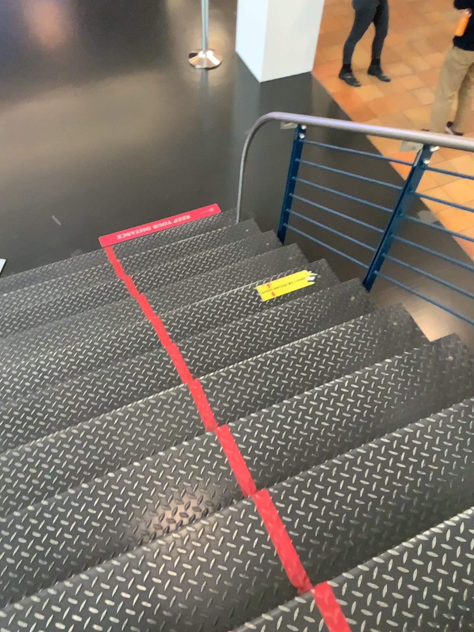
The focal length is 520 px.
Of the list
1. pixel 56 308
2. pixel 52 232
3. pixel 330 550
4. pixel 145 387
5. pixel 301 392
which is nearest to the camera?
pixel 330 550

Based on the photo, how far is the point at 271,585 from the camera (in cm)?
141

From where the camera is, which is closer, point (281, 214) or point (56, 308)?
point (56, 308)

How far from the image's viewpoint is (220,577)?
1414mm

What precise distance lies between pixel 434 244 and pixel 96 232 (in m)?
2.66

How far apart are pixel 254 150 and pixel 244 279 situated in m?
1.95

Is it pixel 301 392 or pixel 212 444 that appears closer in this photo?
pixel 212 444

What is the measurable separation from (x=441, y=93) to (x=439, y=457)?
3827 millimetres

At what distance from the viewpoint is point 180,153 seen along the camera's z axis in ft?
15.4

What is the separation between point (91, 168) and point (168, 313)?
2334 mm

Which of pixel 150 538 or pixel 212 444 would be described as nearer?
pixel 150 538

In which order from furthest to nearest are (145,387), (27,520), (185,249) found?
(185,249) → (145,387) → (27,520)

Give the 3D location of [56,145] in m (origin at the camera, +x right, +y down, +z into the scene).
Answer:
(-1.60, -1.46, 4.66)

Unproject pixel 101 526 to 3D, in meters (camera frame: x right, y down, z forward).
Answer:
(-0.41, 0.66, 1.61)

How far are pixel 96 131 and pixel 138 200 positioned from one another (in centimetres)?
99

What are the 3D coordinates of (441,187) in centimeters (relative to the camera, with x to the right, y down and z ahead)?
(173, -103, 441)

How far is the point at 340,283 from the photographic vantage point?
2791mm

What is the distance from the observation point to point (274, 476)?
1689mm

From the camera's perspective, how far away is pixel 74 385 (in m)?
2.33

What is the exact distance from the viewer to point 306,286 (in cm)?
281

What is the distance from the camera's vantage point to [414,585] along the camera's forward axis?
129 centimetres

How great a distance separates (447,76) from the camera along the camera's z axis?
4375 mm

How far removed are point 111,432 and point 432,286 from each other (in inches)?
110
